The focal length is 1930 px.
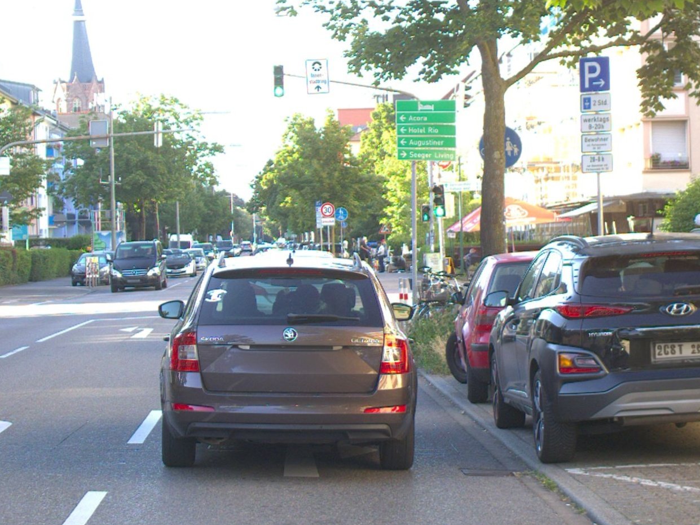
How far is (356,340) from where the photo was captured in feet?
39.6

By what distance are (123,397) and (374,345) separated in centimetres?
748

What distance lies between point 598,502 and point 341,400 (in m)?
1.70

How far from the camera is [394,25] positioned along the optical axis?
27.8 m

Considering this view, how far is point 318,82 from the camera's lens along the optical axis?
162ft

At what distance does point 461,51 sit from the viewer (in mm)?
24198

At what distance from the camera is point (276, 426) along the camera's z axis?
39.2 feet

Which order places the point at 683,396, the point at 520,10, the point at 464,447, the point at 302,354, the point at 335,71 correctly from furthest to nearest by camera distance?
the point at 335,71
the point at 520,10
the point at 464,447
the point at 683,396
the point at 302,354

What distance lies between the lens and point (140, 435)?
1547 cm

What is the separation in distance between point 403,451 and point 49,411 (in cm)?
580

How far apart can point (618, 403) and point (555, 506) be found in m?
1.49

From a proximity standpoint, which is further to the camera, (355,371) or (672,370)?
(672,370)

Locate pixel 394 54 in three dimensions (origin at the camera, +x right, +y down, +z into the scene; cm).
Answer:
(60, -279, 2610)

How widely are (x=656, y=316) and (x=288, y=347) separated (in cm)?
263

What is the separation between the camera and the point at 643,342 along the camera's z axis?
42.6 feet

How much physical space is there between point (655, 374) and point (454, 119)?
19.5m

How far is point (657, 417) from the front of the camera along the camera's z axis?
12944 mm

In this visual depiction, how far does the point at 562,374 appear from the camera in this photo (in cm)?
1306

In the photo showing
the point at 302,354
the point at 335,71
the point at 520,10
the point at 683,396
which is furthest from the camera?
the point at 335,71

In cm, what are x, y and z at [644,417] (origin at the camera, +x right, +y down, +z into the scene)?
(196, 102, 1294)

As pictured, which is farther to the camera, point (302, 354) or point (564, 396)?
point (564, 396)

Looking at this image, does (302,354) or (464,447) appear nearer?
(302,354)

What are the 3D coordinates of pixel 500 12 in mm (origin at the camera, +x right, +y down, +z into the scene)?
(1742, -2882, 22538)
